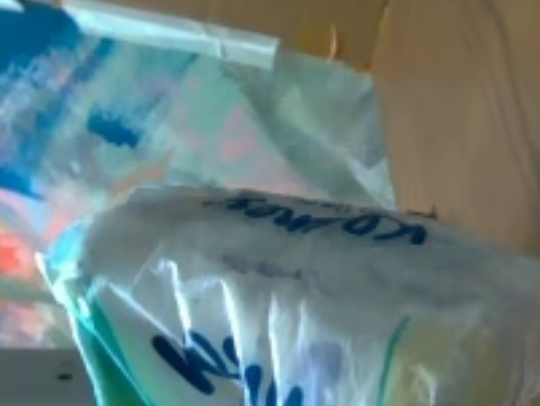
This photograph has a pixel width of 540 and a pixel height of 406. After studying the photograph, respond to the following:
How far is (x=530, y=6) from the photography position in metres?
0.541

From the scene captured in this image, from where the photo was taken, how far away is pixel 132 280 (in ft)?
0.317

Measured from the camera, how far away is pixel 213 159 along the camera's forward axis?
3.528ft

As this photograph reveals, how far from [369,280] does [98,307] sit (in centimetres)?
3.2

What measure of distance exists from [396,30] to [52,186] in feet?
1.581

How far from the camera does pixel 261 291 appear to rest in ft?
0.285

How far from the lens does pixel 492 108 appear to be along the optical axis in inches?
22.50

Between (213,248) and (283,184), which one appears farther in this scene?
(283,184)

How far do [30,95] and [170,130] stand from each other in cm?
16.3

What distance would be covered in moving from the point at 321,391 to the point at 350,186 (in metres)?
1.014

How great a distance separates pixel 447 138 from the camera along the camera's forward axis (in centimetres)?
65.1

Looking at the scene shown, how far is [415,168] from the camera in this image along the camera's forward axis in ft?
2.390

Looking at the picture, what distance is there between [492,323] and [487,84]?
531 millimetres

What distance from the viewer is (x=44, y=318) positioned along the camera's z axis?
124.1 cm

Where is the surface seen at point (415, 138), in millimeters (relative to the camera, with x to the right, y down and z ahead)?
(125, -54, 745)

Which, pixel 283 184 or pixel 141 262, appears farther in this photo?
pixel 283 184

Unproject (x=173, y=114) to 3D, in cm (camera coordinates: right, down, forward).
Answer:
(-11.1, -10.2, 104.6)

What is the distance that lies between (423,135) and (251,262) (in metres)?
0.643

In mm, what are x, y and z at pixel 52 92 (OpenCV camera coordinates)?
(-247, -124, 1039)

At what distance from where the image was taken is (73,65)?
1018mm

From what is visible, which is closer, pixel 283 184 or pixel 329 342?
pixel 329 342
